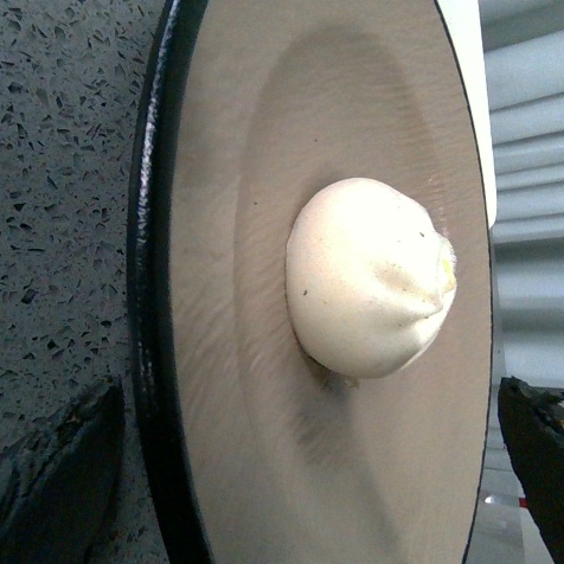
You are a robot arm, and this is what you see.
**Question:** Going by the image alone, is the plate seen at 228,292 on the right or the left of the bun?
**Answer:** left

**Question:** Do you think the bun is too wide for the gripper fingers if they open to 9 centimetres? Write 1 for yes and 0 for no.
**Answer:** 0

